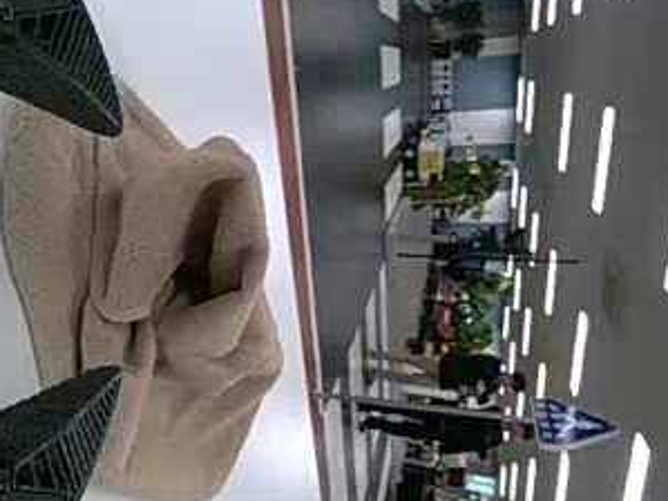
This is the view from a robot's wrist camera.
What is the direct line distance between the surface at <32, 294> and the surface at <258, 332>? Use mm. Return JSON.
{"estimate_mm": 184}
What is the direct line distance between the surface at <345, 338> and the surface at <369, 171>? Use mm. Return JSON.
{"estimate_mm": 2080}
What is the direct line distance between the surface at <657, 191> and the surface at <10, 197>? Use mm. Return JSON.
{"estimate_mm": 5226}
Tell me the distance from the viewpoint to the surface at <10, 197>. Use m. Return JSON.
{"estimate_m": 0.24}
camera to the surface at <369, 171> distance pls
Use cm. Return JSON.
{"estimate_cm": 570}
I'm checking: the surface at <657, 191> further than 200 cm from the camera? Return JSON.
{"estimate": true}
